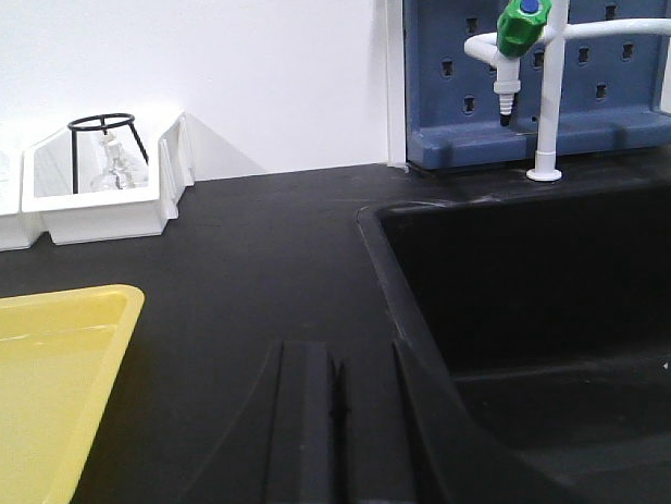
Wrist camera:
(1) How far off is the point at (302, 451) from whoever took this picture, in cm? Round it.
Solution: 8cm
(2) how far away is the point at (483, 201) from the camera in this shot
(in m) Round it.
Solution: 0.69m
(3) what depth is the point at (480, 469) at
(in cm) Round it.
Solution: 7cm
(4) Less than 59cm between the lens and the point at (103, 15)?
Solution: no
